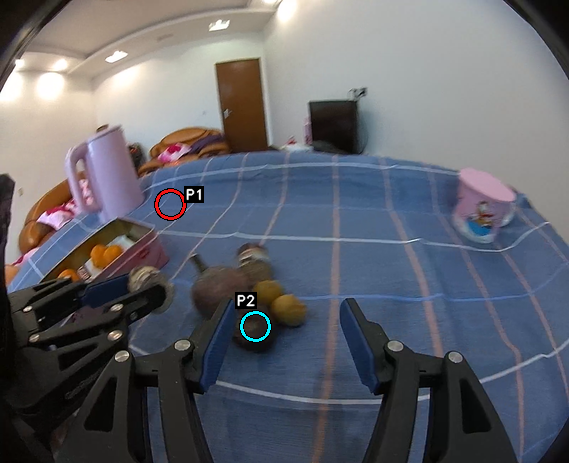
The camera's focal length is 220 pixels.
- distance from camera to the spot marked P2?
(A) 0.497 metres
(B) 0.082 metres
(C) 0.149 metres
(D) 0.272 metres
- (C) 0.149 metres
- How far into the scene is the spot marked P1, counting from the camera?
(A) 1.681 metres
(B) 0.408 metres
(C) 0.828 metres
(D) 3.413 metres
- (B) 0.408 metres
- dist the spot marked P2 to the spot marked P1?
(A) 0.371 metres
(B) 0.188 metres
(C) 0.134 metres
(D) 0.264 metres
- (A) 0.371 metres
